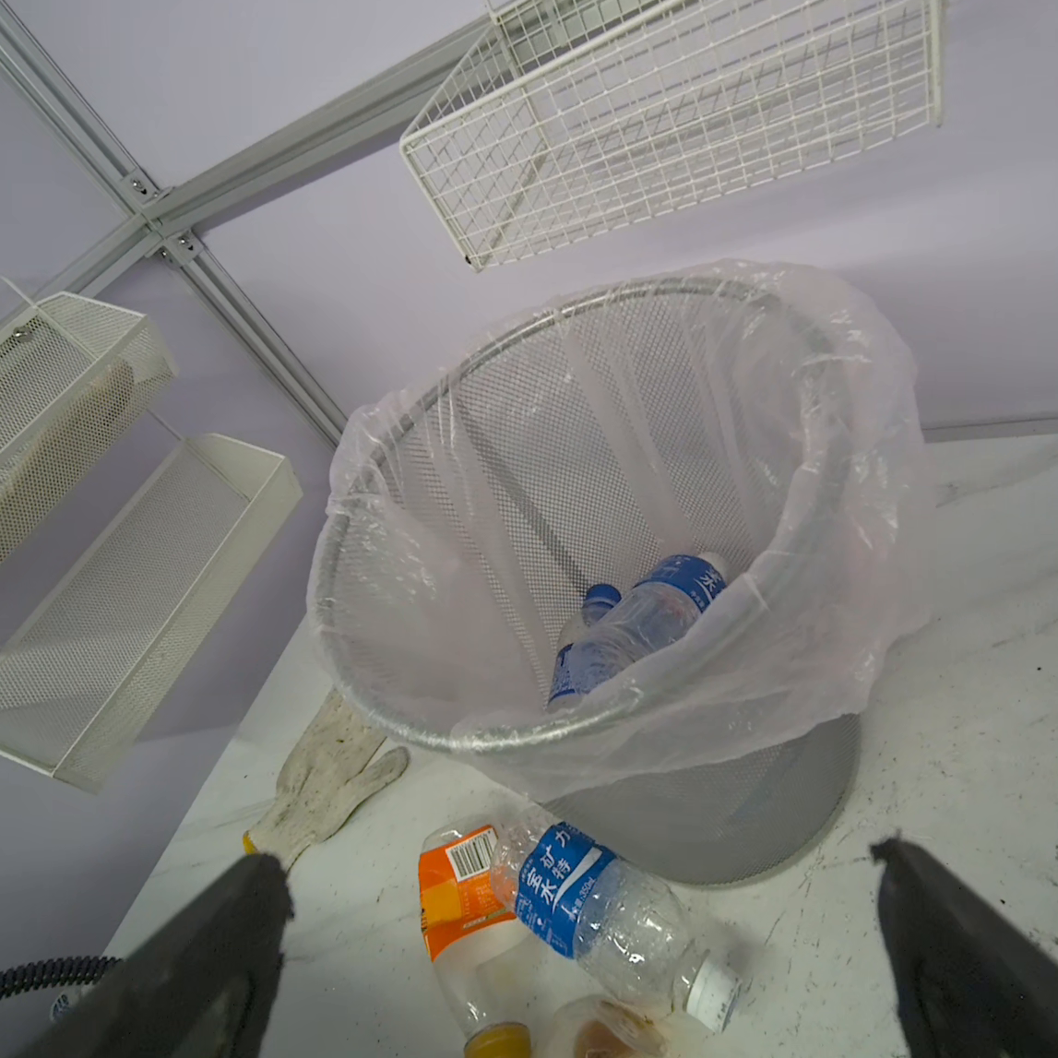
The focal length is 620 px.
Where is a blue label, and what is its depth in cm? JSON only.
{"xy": [567, 861], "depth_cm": 39.4}
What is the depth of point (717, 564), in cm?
48.2
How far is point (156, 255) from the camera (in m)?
0.692
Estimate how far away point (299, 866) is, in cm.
56.3
